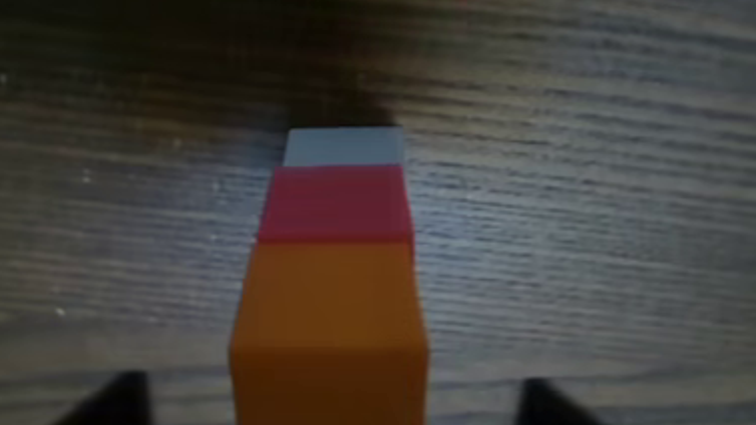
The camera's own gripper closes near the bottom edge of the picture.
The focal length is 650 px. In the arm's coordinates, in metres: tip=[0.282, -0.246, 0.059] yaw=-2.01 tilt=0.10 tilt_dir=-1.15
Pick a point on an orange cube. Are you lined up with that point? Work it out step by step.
Orange cube: pixel (327, 335)
Where the gripper would land: (326, 416)
Error right in the picture ≈ 0.000 m
Error up in the picture ≈ 0.018 m
Picture right, in the arm's axes = (cos(yaw), sin(yaw)) = (cos(-2.01), sin(-2.01)) = (-0.425, -0.905)
Picture up, in the arm's axes = (-sin(yaw), cos(yaw)) = (0.905, -0.425)
Move = error right · picture right + error up · picture up = 0.000 · (-0.425, -0.905) + 0.018 · (0.905, -0.425) = (0.016, -0.008) m
Goal = tip + move = (0.282, -0.246) + (0.016, -0.008) = (0.298, -0.254) m
Distance to move = √(0.016² + (-0.008)²) = 0.018 m
Lined up (within 0.02 m)? 0.018 < 0.02, so yes
